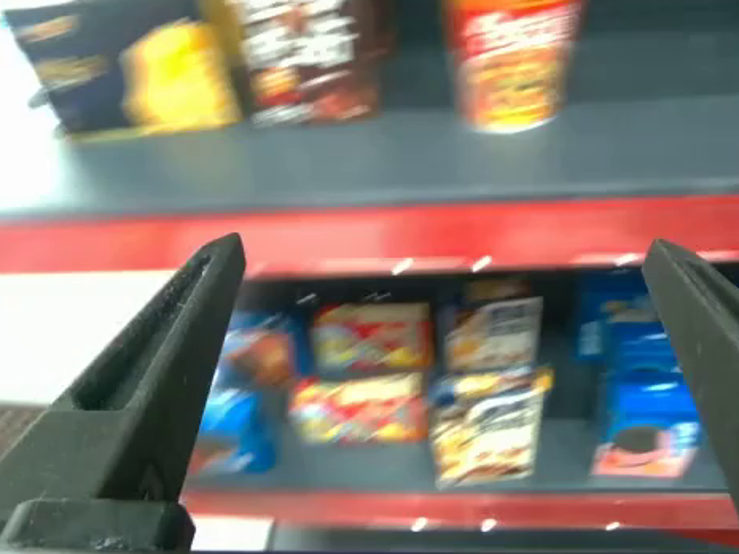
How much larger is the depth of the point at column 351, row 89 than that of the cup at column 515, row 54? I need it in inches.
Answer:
Roughly 2.4 inches.
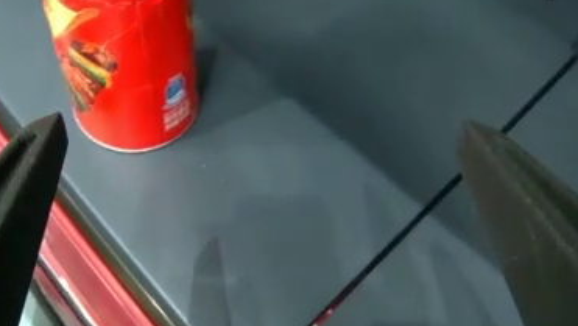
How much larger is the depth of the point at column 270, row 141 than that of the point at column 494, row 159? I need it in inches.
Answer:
Roughly 6.5 inches.
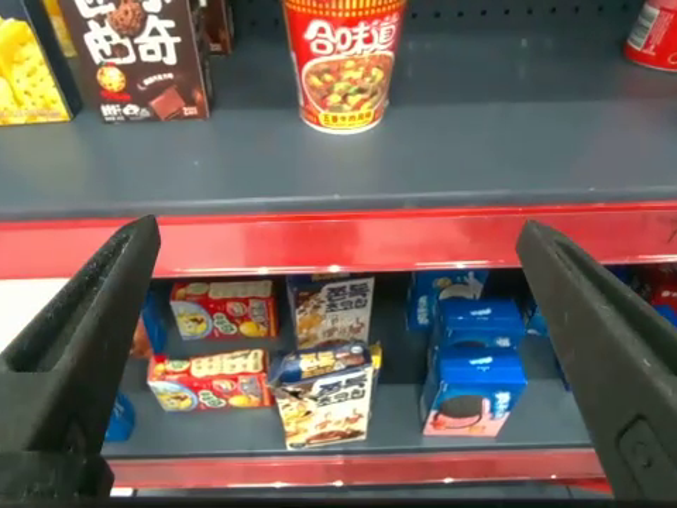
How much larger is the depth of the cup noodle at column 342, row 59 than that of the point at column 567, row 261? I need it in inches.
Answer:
Roughly 7.9 inches.
